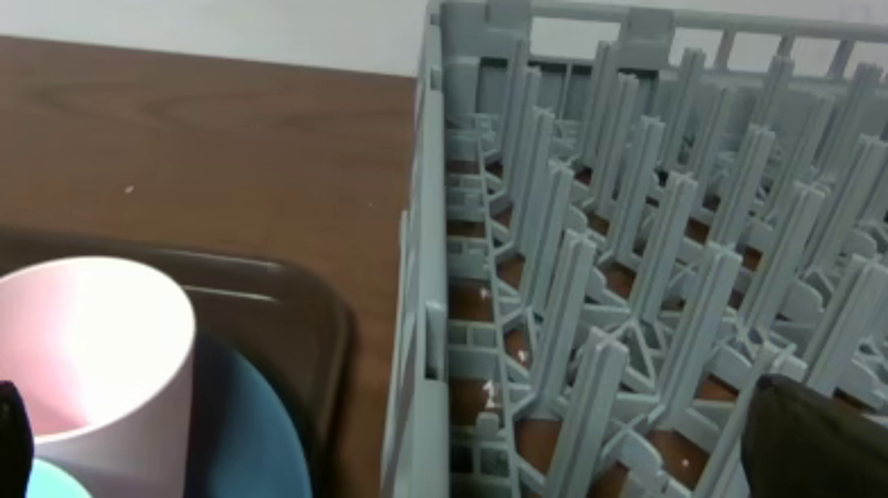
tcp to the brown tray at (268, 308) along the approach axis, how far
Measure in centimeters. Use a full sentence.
Moving straight along its axis, the tool tip reaches the level of the brown tray at (268, 308) after 22.6 cm.

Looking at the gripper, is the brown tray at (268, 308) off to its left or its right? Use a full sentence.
To line up with the brown tray at (268, 308), the gripper must shift left.

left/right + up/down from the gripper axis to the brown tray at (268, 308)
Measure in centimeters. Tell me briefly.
Move the gripper 5.1 cm left and 13.8 cm down.

